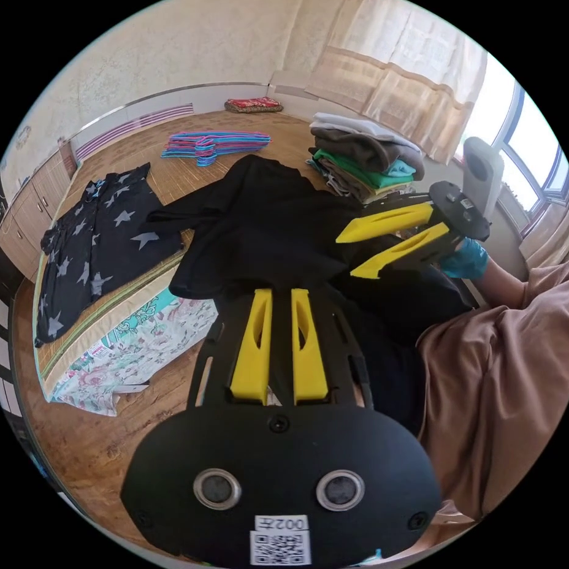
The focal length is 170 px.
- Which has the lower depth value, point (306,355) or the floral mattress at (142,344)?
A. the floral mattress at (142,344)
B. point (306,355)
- B
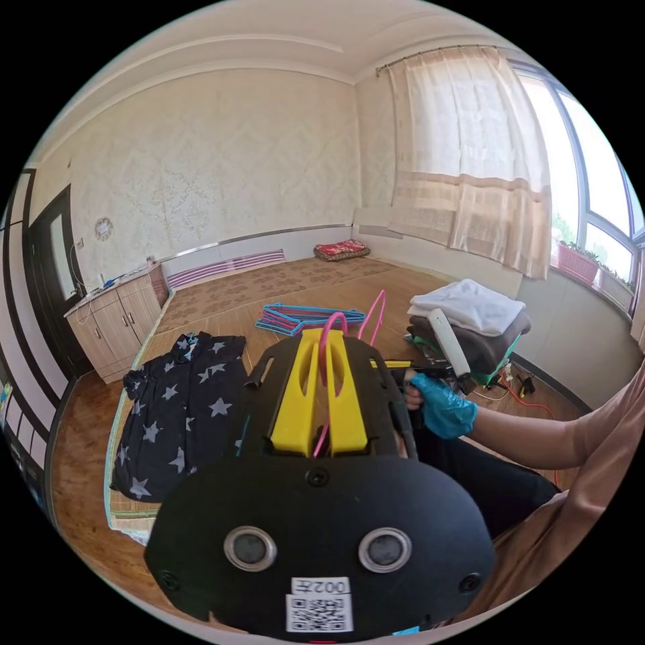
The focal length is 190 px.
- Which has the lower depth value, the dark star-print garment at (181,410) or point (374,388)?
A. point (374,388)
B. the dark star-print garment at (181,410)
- A
